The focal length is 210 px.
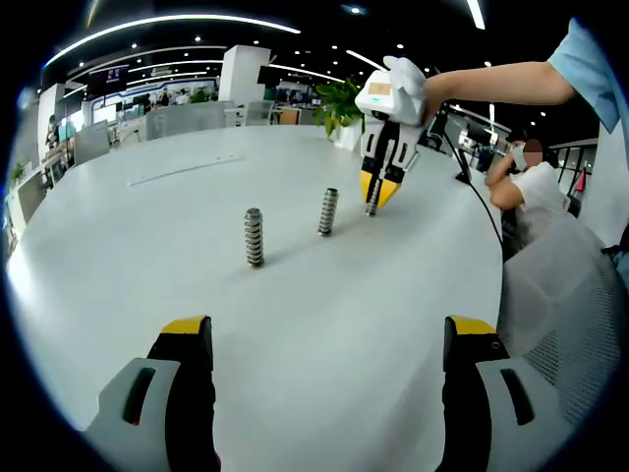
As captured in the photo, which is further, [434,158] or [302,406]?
[434,158]

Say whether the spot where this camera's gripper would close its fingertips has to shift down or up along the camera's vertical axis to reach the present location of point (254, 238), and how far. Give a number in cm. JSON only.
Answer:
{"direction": "up", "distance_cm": 5.1}

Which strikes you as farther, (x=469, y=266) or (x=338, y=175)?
(x=338, y=175)

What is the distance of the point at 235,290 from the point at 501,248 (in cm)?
45.1

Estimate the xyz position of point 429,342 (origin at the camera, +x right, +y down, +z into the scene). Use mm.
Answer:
(91, 96, 141)

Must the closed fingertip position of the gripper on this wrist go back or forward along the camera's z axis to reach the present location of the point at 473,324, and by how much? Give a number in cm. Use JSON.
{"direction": "back", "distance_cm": 3.6}

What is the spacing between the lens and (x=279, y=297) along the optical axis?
16.5 cm

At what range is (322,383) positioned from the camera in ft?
0.359

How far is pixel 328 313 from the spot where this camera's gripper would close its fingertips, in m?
0.045

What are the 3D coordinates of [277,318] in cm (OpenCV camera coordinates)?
(-3.5, 6.8, 14.8)

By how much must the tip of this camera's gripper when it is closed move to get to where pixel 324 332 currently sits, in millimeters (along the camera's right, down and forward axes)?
(-2, 19, 28)

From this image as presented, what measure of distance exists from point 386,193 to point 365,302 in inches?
6.34

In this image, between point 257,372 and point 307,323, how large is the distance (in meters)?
0.055

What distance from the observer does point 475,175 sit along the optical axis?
3.270 feet

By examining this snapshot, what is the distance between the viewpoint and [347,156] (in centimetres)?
61.1

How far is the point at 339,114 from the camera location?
64.1 centimetres

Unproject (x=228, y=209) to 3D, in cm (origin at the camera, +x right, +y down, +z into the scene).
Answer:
(-12.9, -2.7, 26.3)

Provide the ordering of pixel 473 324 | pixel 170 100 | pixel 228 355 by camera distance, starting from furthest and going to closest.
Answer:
pixel 170 100
pixel 228 355
pixel 473 324

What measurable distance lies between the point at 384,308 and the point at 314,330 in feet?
0.218

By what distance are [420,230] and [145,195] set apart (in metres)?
0.465

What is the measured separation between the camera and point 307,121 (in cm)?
440.2

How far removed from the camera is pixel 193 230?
0.214m

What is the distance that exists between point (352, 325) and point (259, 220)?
113mm

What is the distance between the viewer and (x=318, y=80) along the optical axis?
17.025 feet

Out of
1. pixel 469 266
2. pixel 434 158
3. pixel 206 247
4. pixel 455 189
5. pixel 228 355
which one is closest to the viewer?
pixel 228 355

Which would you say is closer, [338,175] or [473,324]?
[473,324]

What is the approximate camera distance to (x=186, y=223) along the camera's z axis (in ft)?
0.730
